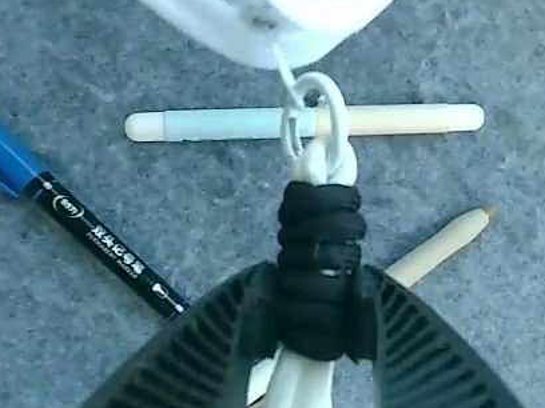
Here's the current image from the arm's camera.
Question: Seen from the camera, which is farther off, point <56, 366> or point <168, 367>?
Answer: point <56, 366>

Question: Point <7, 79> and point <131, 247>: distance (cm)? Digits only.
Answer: 8

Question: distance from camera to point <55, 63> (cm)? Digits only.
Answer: 24

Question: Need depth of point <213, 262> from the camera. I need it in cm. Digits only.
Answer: 24

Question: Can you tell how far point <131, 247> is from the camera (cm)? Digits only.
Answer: 24

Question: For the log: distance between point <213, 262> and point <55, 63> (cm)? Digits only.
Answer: 10

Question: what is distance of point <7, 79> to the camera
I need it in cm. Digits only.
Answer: 24

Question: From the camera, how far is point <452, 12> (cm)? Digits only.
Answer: 25

